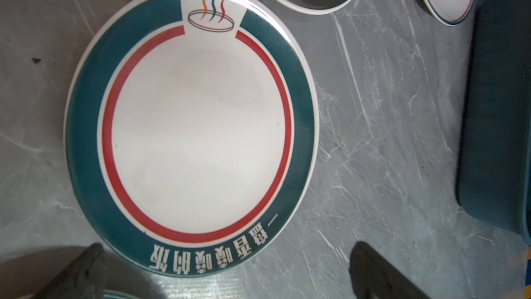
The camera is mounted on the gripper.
Query: gripper to the green-and-red-rimmed plate at x=194, y=134: go left or go right?
Result: left
Query: The green-and-red-rimmed plate at x=194, y=134 — depth?
Result: 18.2 cm
